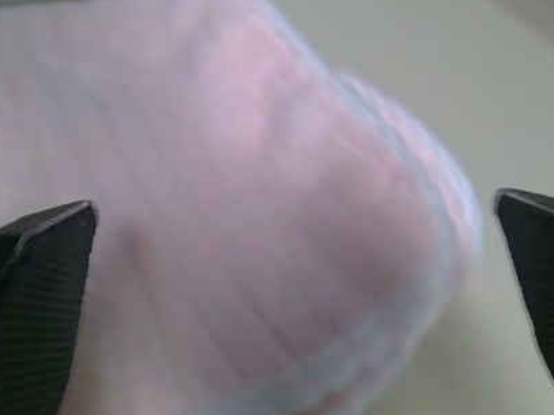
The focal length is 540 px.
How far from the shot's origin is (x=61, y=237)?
0.084m

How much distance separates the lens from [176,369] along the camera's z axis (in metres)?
0.115

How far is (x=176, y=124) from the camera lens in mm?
177

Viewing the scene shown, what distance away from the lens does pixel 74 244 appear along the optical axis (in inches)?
3.50

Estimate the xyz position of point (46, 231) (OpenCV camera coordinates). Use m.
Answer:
(-0.034, 0.004, 0.078)

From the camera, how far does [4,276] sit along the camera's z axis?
0.066m

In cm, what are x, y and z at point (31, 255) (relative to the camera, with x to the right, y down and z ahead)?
(-3.4, 0.7, 7.3)

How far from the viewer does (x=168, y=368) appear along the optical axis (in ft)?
0.378

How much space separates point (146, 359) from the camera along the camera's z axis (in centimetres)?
11.4

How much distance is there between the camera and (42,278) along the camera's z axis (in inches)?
2.96

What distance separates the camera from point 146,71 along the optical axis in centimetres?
19.5
